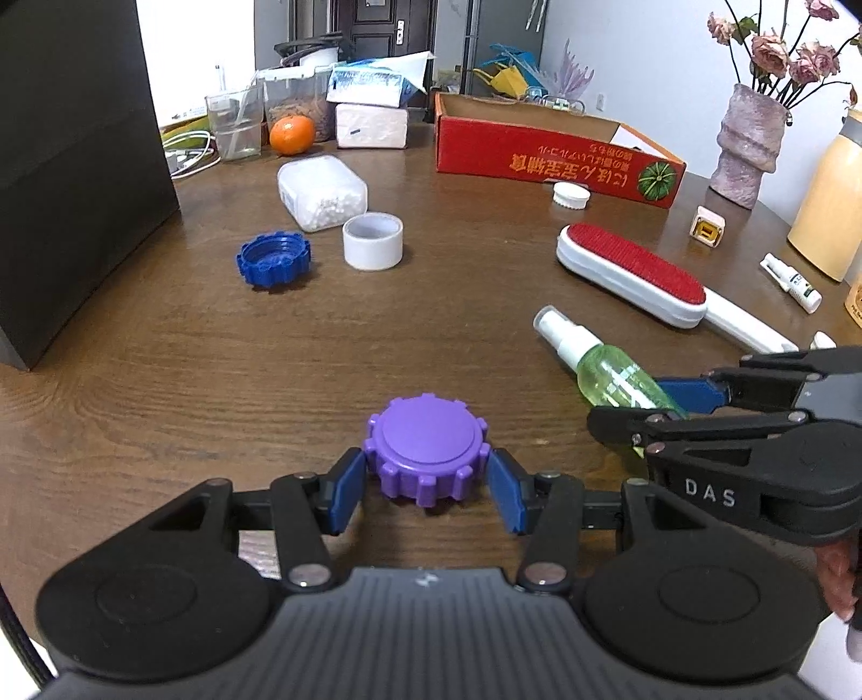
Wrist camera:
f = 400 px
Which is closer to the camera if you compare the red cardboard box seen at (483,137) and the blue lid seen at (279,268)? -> the blue lid
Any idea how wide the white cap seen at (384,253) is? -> 4 cm
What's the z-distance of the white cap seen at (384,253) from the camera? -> 28 cm
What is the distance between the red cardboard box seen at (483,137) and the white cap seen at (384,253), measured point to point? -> 23 cm
